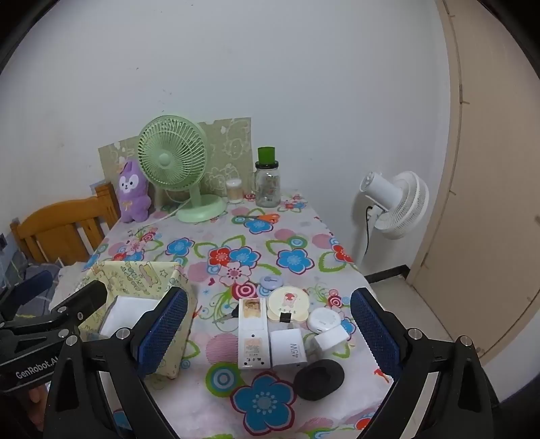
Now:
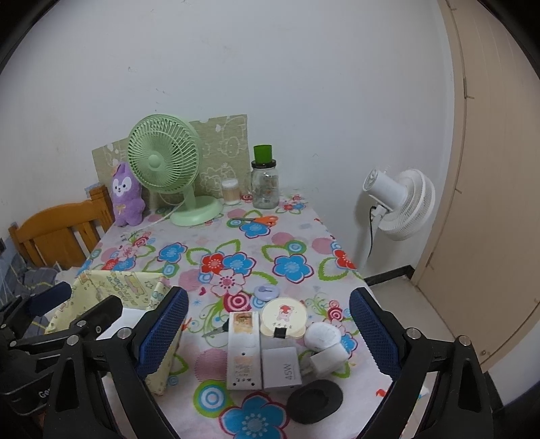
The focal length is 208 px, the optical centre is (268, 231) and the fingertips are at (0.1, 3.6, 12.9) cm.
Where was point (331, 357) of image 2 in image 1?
[332, 338]
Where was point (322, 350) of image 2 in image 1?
[324, 331]
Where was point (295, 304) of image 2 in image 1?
[298, 292]
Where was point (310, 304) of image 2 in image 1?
[312, 292]
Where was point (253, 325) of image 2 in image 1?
[261, 310]
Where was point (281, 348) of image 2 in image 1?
[287, 329]
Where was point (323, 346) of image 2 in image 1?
[325, 329]
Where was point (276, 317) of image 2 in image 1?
[281, 304]
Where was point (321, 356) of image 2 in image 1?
[323, 337]
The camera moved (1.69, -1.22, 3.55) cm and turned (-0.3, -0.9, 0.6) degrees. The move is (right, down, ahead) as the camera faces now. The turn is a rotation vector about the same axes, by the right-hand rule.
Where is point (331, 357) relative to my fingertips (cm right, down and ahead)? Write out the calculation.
Match in image 1: (332, 338)
Lens distortion: too large to triangulate
Depth by eye ≈ 21.4 cm
Right of the camera ≈ 7.8 cm
Down from the camera ≈ 15.6 cm
From the fingertips = (right, down, depth) − fingertips = (7.8, 15.6, 21.4) − (0.1, 3.6, 12.9) = (7.7, 12.0, 8.5) cm
Between the fingers? no
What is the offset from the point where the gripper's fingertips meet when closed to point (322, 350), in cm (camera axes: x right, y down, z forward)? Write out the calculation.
Match in image 1: (324, 331)
Lens distortion: too large to triangulate
Depth by eye ≈ 24.5 cm
Right of the camera ≈ 7.5 cm
Down from the camera ≈ 16.3 cm
From the fingertips = (right, down, depth) − fingertips = (7.5, 16.3, 24.5) − (0.1, 3.6, 12.9) = (7.4, 12.7, 11.6) cm
Between the fingers? no
